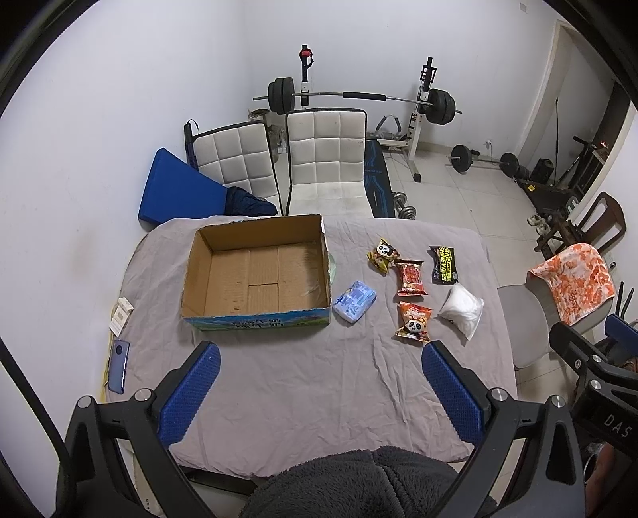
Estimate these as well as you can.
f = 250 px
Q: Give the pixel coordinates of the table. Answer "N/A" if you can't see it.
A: (x=303, y=383)
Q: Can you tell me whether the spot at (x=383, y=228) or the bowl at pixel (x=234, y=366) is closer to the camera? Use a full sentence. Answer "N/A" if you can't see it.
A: N/A
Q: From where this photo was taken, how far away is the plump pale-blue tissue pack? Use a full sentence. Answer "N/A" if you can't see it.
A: The plump pale-blue tissue pack is at a depth of 565 millimeters.
